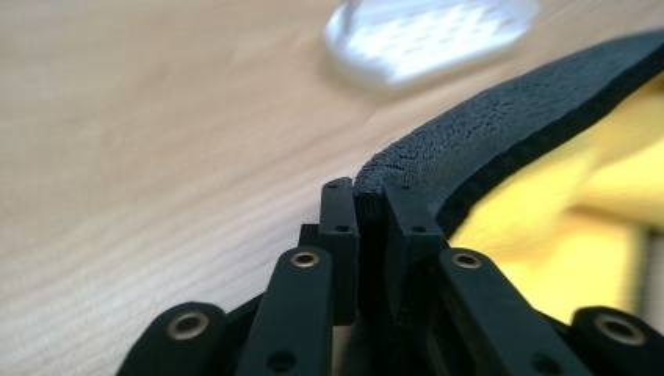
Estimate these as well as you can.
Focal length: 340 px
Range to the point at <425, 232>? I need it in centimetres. It's roughly 7.5 centimetres from the lens.
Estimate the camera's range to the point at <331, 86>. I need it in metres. It's 0.216 metres away.
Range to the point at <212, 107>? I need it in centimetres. Maybe 19.5 centimetres.
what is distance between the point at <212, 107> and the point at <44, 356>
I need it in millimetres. 134 millimetres or so.
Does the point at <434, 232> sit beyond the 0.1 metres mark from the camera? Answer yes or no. No
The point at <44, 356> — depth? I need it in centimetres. The point at <44, 356> sits about 11.8 centimetres away.
